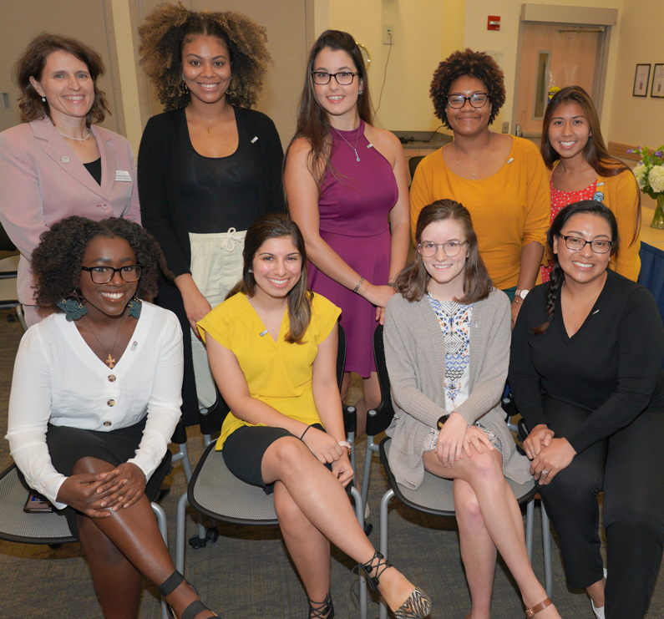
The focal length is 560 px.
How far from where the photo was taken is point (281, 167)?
2305 millimetres

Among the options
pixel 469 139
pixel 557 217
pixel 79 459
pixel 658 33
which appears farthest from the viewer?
pixel 658 33

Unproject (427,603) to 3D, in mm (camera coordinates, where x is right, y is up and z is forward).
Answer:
(269, -831, 1586)

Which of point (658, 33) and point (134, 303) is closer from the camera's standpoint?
point (134, 303)

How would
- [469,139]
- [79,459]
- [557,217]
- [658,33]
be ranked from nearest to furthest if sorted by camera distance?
[79,459]
[557,217]
[469,139]
[658,33]

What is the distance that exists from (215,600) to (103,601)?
1.61ft

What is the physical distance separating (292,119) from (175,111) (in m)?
3.01

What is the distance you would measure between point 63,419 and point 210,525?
2.73 feet

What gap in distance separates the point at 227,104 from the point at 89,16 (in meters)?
3.06

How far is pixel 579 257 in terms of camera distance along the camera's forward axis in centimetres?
191

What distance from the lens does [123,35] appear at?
4.58 m

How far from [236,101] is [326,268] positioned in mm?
830

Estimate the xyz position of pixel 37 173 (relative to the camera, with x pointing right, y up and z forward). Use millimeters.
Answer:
(-1060, 489, 2018)

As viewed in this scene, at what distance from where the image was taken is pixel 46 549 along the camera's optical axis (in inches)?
90.0

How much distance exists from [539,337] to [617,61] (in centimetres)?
605

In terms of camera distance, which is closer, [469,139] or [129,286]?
[129,286]

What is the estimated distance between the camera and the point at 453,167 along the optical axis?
93.9 inches

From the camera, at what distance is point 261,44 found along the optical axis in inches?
90.6

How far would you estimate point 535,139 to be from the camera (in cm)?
688

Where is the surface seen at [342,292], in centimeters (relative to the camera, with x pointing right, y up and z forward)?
(4, 7, 227)

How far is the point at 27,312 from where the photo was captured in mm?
2088

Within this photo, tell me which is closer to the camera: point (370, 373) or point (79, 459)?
point (79, 459)

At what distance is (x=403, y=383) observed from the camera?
77.7 inches
